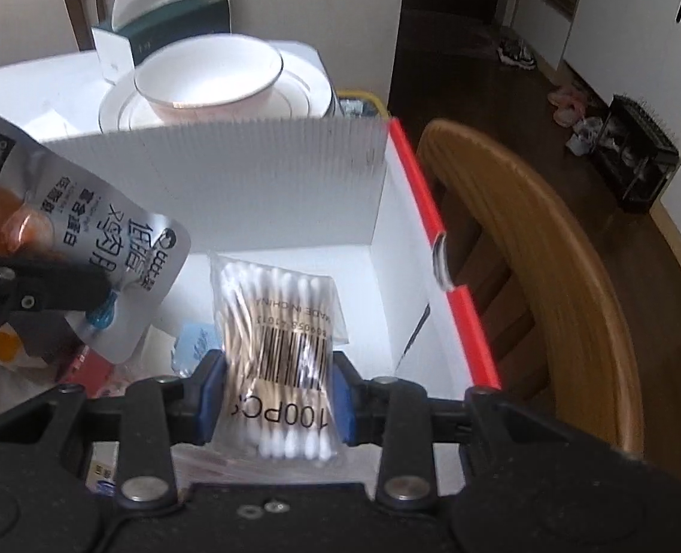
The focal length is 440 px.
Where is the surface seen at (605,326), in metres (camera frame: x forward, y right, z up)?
(0.268, 0.184, -0.036)

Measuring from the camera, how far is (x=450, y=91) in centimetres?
196.8

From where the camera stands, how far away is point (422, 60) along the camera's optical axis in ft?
7.010

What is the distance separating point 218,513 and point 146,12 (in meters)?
0.512

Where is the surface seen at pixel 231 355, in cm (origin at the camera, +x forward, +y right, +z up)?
(13.4, -3.3, -2.5)

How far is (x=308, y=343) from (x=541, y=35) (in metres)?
2.774

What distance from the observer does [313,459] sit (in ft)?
0.406

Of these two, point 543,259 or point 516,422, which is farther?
point 543,259

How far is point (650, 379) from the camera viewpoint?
1149 millimetres

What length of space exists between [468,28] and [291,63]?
102.92 inches

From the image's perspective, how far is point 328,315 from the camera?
150 mm

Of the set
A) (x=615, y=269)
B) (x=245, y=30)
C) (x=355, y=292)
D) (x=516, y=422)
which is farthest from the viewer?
(x=615, y=269)

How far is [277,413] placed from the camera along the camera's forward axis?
12.7 cm

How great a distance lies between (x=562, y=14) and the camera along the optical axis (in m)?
1.923

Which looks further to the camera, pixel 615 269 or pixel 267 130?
pixel 615 269

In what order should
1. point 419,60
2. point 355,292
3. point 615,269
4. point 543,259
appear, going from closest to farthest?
point 355,292
point 543,259
point 615,269
point 419,60

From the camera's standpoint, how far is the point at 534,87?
2.117 meters

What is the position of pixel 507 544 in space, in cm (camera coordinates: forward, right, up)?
(4.6, 2.2, -3.3)

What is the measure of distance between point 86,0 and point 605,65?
214.2 cm

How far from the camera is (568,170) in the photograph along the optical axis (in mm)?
1707

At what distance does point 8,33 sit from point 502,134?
191.8 cm

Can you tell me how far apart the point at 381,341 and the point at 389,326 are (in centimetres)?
1.1

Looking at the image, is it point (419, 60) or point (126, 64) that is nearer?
point (126, 64)
